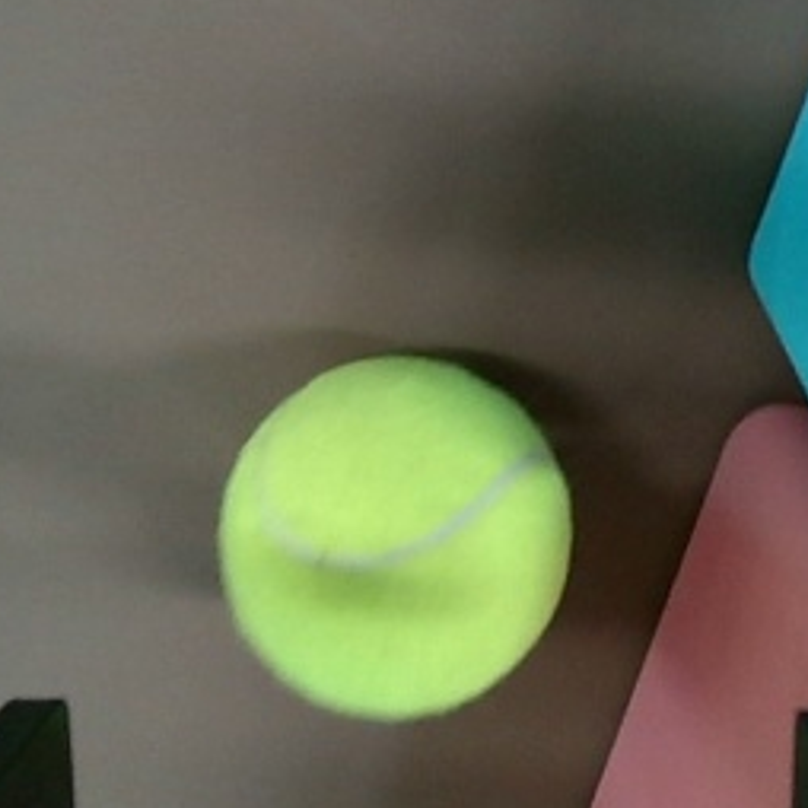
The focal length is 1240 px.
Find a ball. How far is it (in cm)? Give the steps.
Pixel: (396, 539)
Opposite edges: (269, 665), (523, 411)
Span in the image = sqrt((523 - 269)^2 + (665 - 411)^2) = 359 px
Actual span: about 6.5 cm
Distance from the camera = focal length * actual span / span in the image = 1240 * 6.5 / 359 = 22.5 cm
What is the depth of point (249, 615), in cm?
22.1
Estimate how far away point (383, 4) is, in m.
0.226
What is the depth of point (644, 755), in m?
0.277
